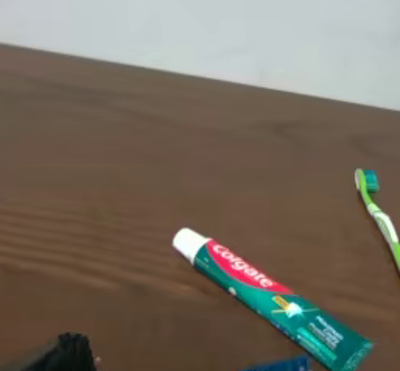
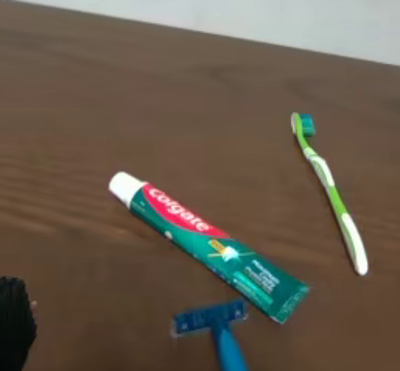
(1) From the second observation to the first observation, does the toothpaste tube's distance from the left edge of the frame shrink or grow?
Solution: grow
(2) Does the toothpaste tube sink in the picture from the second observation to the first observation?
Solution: yes
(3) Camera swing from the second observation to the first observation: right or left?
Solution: left
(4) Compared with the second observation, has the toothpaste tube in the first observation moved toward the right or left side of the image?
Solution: right
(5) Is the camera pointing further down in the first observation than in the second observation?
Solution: no
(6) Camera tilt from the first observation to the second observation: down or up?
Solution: down
